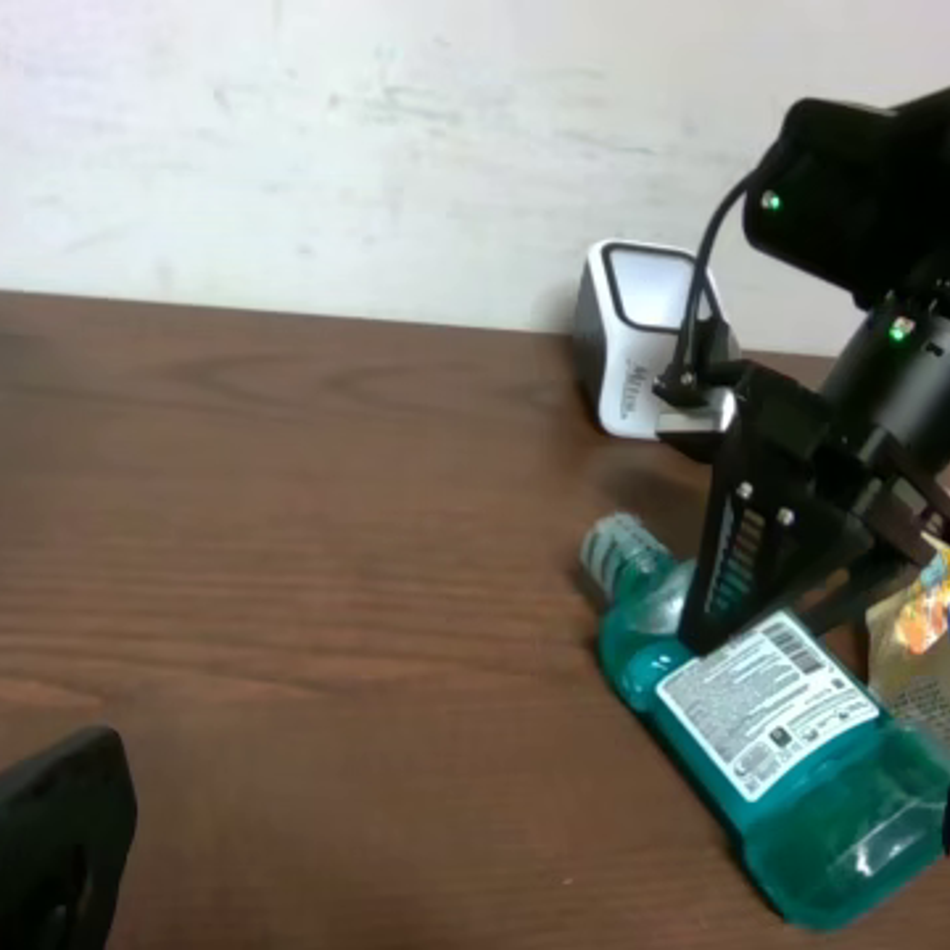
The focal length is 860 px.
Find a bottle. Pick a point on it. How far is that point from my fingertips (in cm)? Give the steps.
Where the fingertips would meet: pixel (529, 780), depth ≈ 9.5 cm
Bottle: pixel (822, 779), depth ≈ 28.0 cm
Forward = object depth − fingertip depth = 28.0 − 9.5 = 18.5 cm
Right of the fingertips ≈ 9.4 cm
Down from the fingertips ≈ 6.5 cm
Straight-line distance = √(forward² + right² + down²) = √(18.5² + 9.4² + 6.5²) = 21.7 cm
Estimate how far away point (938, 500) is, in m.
0.304
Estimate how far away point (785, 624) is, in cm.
31.4
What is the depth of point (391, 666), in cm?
33.7
